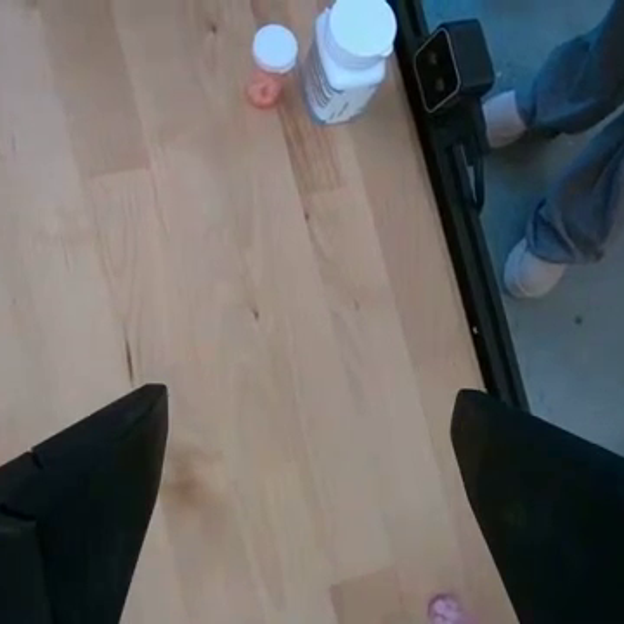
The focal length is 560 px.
Camera view: the white bottle at (354, 61) left or right of the gripper?
Right.
Estimate the gripper-frame move that brings the fingertips to the small bottle at (274, 42). In inches, please.
Left 0.1 in; up 3.8 in; forward 11.0 in.
How far ahead of your fingertips is the white bottle at (354, 61), counting only the way the gripper faces, in inches?
Approx. 10.4 in.
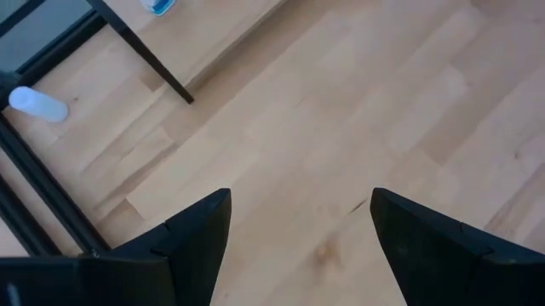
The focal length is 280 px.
Camera view: the white bottle at (29, 101) left or right of the gripper?
Left.
How far ahead of your fingertips is the white bottle at (29, 101), counting only the way the gripper faces, in inches?
Approx. 10.6 in.
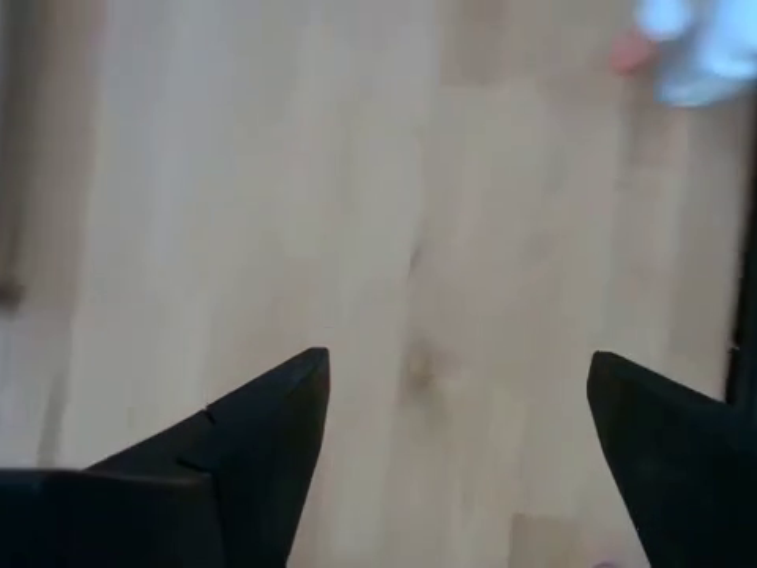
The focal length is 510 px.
Camera view: the white bottle at (723, 38) left or right of the gripper?
Right.
How far ahead of your fingertips is the white bottle at (723, 38), counting only the way the gripper faces, in inches?
Approx. 9.2 in.
